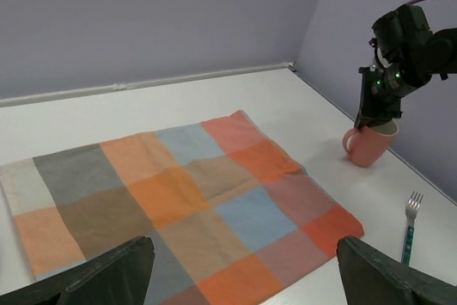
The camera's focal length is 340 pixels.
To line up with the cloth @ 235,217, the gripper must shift left.
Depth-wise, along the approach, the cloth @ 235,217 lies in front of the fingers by 24.3 centimetres.
